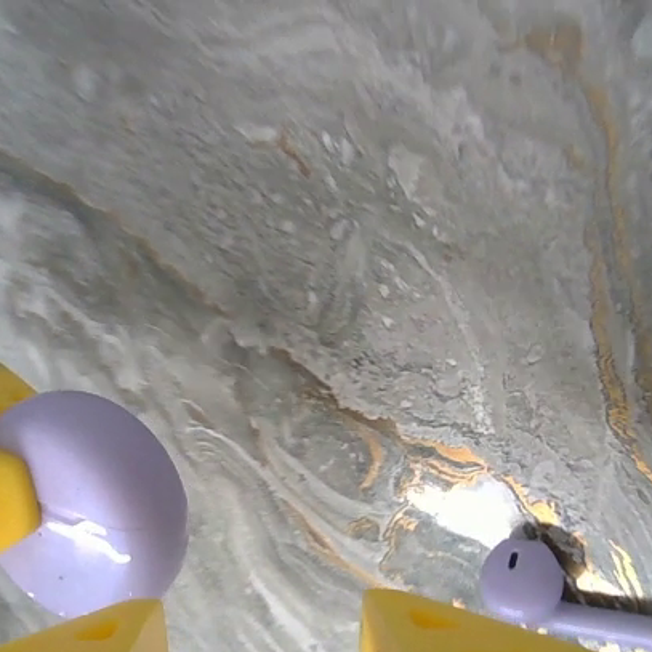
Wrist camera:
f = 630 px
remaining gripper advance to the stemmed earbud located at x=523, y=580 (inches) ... 1
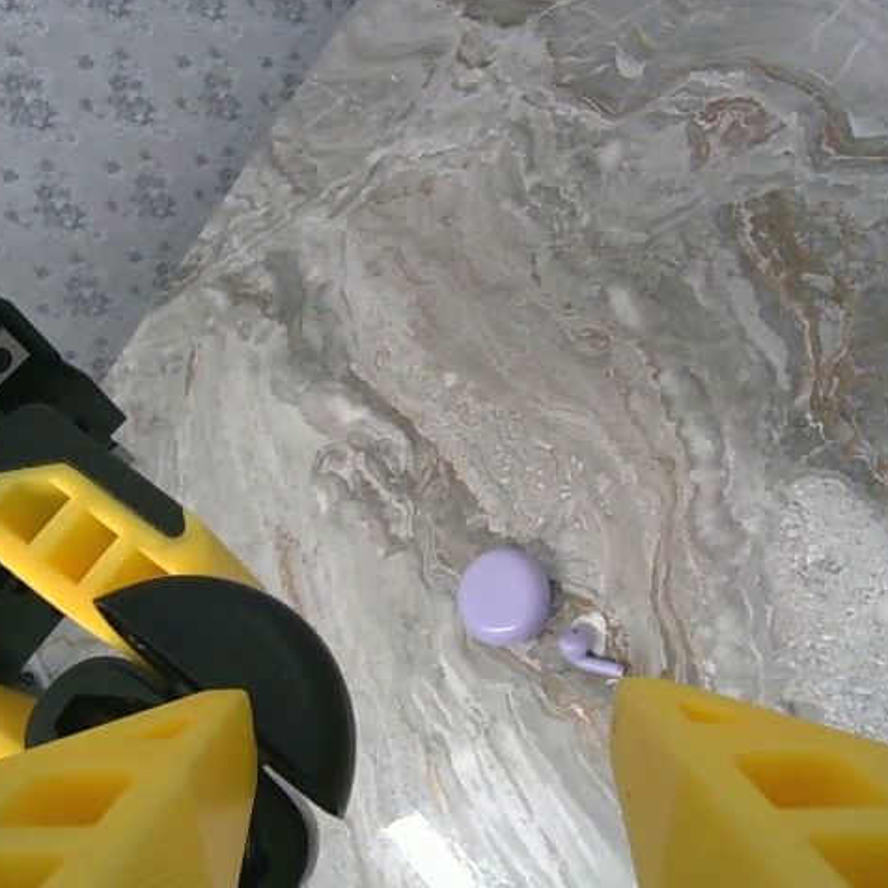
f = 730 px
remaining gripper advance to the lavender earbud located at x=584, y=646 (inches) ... 8
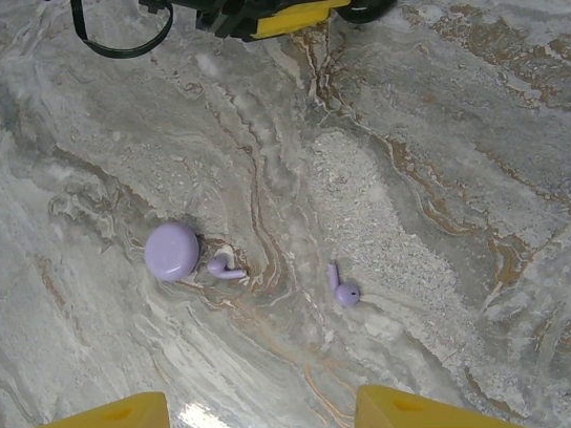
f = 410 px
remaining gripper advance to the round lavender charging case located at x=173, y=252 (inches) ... 9
